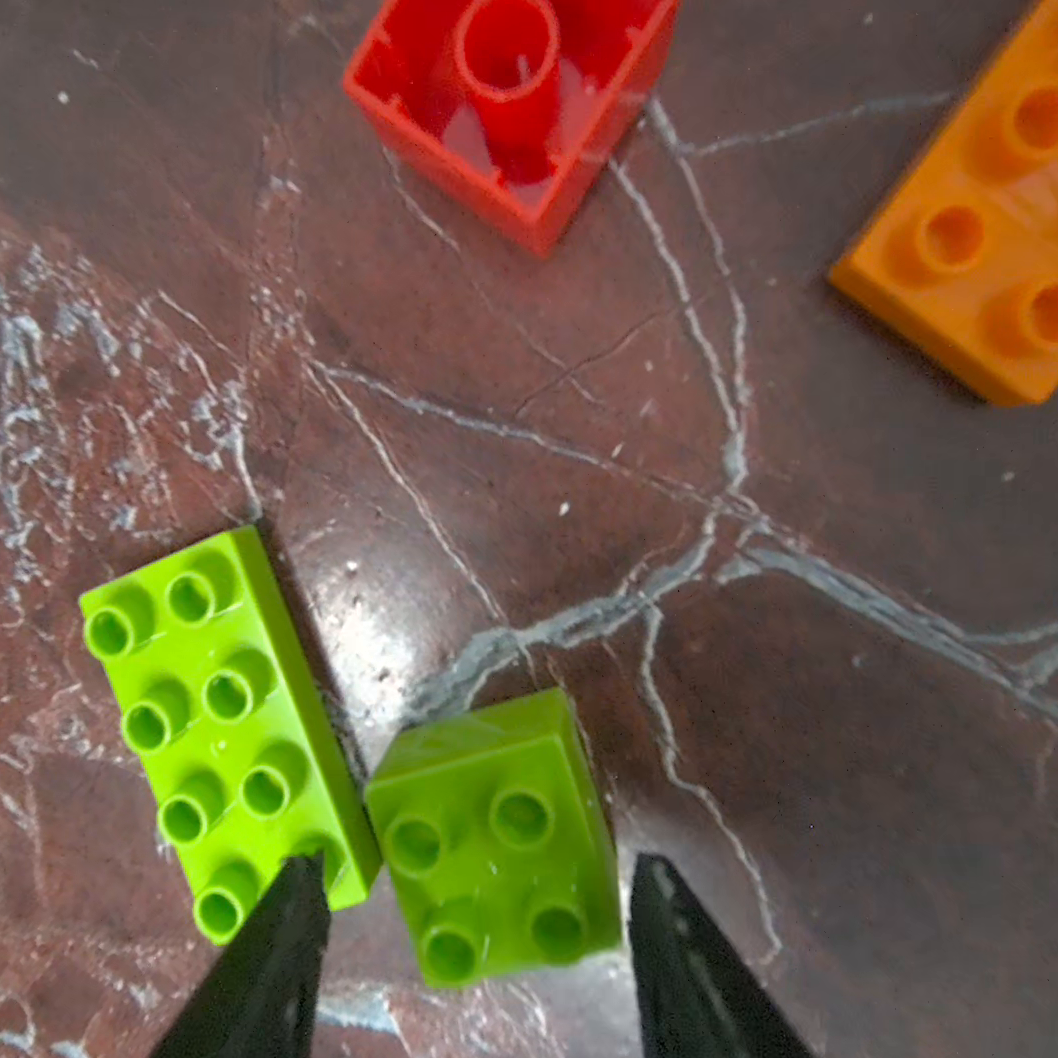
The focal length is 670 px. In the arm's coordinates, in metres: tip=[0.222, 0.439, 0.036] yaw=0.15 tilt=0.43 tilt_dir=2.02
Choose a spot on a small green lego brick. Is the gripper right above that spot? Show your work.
Small green lego brick: pixel (495, 842)
Spot straight below the gripper: (480, 874)
Error right in the image ≈ 0.002 m
Error up in the image ≈ 0.005 m
Image right, in the arm's axes = (cos(yaw), sin(yaw)) = (cos(0.15), sin(0.15)) = (0.989, 0.149)
Image up, in the arm's axes = (-sin(yaw), cos(yaw)) = (-0.149, 0.989)
Move = error right · image right + error up · image up = 0.002 · (0.989, 0.149) + 0.005 · (-0.149, 0.989) = (0.001, 0.005) m
New position = tip + move = (0.222, 0.439) + (0.001, 0.005) = (0.223, 0.444) m
Length of the move = √(0.001² + 0.005²) = 0.005 m
Lined up (within 0.02 m)? 0.005 < 0.02, so yes
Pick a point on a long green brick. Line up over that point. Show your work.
Long green brick: pixel (227, 716)
Spot straight below the gripper: (480, 874)
Error right in the image ≈ -0.043 m
Error up in the image ≈ 0.018 m
Image right, in the arm's axes = (cos(yaw), sin(yaw)) = (cos(0.15), sin(0.15)) = (0.989, 0.149)
Image up, in the arm's axes = (-sin(yaw), cos(yaw)) = (-0.149, 0.989)
Move = error right · image right + error up · image up = -0.043 · (0.989, 0.149) + 0.018 · (-0.149, 0.989) = (-0.045, 0.011) m
New position = tip + move = (0.222, 0.439) + (-0.045, 0.011) = (0.177, 0.450) m
Length of the move = √((-0.045)² + 0.011²) = 0.046 m
Lined up before the move (within 0.02 m)? 0.046 ≥ 0.02, so no
